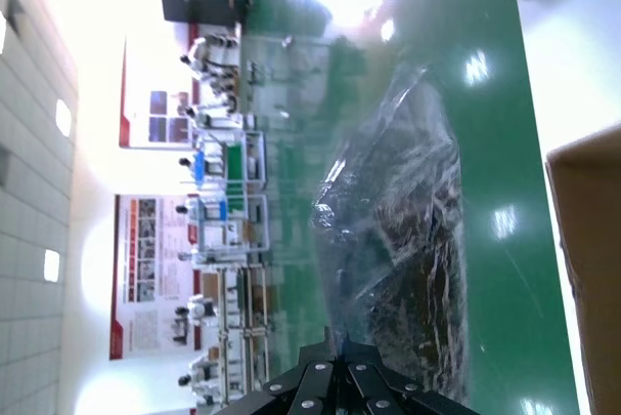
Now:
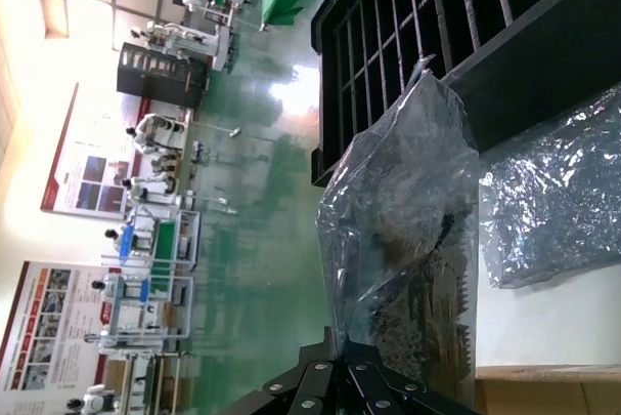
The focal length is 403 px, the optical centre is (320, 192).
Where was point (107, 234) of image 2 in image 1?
[181, 162]
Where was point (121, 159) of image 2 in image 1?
[180, 90]
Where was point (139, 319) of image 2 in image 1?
[222, 237]
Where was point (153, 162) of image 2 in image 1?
[212, 84]
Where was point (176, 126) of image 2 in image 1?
[228, 42]
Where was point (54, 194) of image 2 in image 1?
[127, 131]
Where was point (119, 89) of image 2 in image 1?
[166, 18]
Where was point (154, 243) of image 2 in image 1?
[225, 166]
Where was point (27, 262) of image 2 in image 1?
[117, 196]
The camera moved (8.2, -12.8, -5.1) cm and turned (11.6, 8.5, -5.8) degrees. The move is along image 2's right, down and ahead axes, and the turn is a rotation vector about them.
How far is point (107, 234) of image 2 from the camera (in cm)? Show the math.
In image 1: (181, 162)
Lens distortion: small
Corrected for the turn = (181, 162) rotated by (-11.6, -8.5, 5.8) degrees = (109, 227)
Shift in y = 227 - 234 = -7 px, too small to triangulate
Depth: about 657.9 cm
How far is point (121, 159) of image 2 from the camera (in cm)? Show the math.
In image 1: (180, 90)
Lens distortion: small
Corrected for the turn = (180, 90) rotated by (-11.6, -8.5, 5.8) degrees = (123, 153)
Shift in y = 153 - 159 = -6 px, too small to triangulate
Depth: about 757.0 cm
